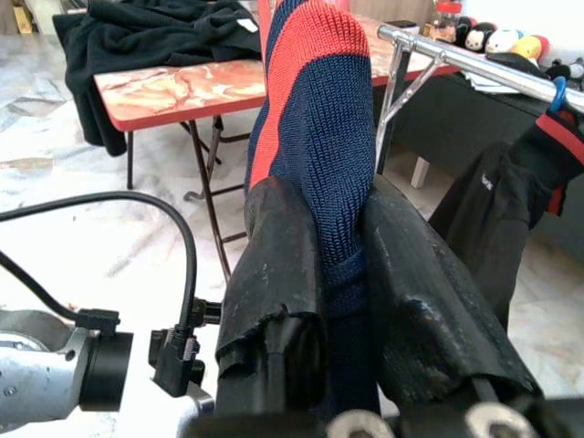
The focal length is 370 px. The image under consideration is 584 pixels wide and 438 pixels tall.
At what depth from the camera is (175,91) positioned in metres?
0.652

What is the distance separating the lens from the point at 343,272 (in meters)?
0.071

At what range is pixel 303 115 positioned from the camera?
81mm

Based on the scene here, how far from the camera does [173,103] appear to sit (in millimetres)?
610

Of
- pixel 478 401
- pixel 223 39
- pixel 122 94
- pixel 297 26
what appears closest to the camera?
pixel 478 401

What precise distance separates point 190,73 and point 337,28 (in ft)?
2.408

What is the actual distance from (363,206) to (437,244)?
17 millimetres

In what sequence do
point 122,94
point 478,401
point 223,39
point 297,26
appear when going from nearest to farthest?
point 478,401 → point 297,26 → point 122,94 → point 223,39

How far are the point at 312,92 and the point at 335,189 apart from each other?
0.073 feet

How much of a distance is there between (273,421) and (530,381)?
0.047 metres

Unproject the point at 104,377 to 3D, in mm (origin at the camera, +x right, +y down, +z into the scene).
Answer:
(-122, 105, 233)

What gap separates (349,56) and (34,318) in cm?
25.2

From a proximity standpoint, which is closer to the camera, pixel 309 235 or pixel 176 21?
pixel 309 235

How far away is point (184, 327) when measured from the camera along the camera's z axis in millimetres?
246

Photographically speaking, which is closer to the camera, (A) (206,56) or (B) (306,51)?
(B) (306,51)

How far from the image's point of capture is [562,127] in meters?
0.343

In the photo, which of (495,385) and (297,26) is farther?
(297,26)

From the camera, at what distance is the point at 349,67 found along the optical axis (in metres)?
0.080

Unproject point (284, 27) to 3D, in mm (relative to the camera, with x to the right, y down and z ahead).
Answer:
(-2, -45, 89)

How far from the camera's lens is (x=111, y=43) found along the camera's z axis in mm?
770

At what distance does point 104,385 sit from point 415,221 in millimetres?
244

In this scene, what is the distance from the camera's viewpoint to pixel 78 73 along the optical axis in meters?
0.777

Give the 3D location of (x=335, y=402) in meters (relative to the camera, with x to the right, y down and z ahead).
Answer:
(0.008, 0.036, 0.070)
